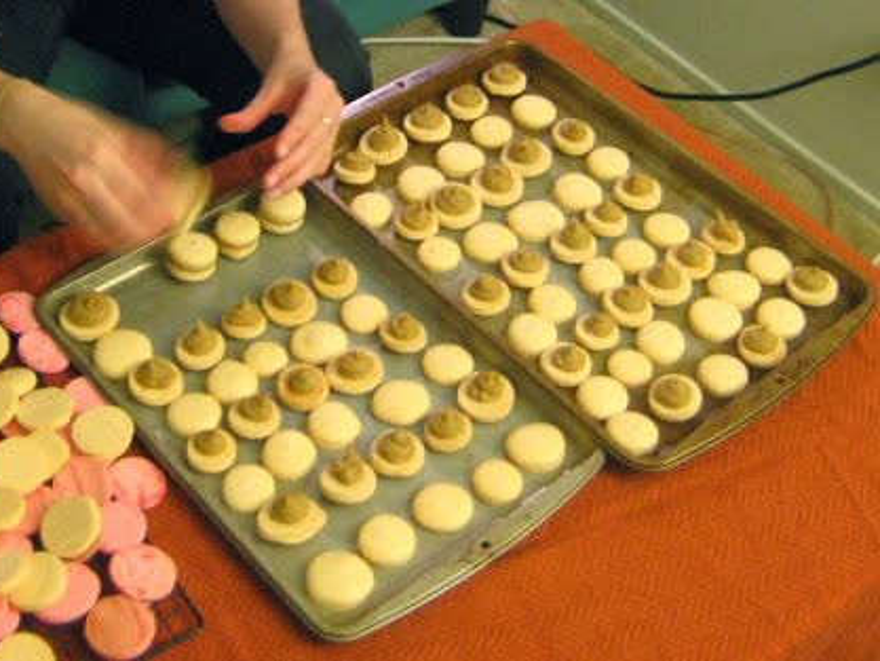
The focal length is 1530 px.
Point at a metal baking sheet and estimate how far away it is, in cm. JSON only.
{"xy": [393, 495], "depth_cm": 93.0}
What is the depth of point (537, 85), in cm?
117.6
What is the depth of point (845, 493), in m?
0.933
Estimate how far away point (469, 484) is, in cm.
93.7
